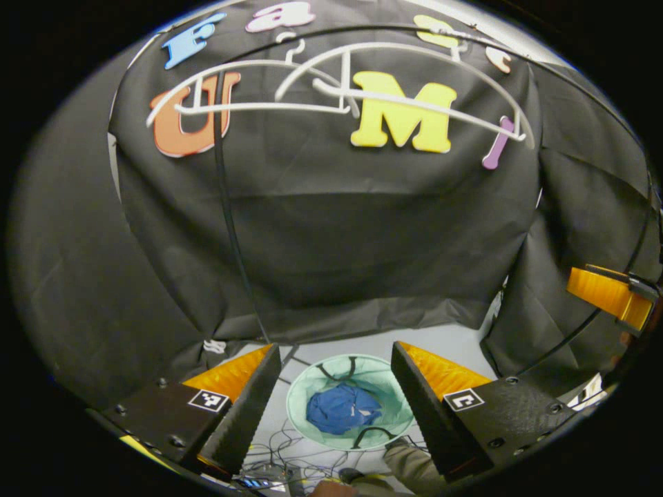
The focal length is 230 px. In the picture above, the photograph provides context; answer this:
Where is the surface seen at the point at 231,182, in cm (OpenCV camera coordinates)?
(-29.1, -21.6, 56.3)

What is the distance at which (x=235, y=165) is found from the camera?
53.6 cm

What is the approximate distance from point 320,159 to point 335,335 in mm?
892

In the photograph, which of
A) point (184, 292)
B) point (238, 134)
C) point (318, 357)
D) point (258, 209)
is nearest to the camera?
point (238, 134)

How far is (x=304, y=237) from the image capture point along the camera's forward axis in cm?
70.5

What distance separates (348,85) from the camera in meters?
0.43

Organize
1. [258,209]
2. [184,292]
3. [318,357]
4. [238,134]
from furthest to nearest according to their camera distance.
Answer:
[318,357], [184,292], [258,209], [238,134]

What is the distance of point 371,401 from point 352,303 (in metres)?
0.51

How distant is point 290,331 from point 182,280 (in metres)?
0.57

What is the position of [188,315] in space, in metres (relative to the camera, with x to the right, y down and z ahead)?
(-0.660, 0.342, 0.816)

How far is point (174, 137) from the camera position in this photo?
0.44m

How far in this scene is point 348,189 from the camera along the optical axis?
62.2 cm

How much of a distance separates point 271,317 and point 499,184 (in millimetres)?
1132

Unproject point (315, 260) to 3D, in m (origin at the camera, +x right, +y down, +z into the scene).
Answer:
(-0.055, 0.048, 0.767)

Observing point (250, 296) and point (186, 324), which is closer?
point (250, 296)

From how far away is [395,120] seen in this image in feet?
1.65

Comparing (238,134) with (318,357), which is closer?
(238,134)

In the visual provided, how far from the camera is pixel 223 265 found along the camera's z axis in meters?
0.76

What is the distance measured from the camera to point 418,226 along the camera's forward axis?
0.73 m

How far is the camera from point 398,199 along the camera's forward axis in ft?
2.16

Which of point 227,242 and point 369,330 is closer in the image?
point 227,242

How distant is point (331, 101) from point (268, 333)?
1.10 m

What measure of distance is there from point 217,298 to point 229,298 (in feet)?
0.18
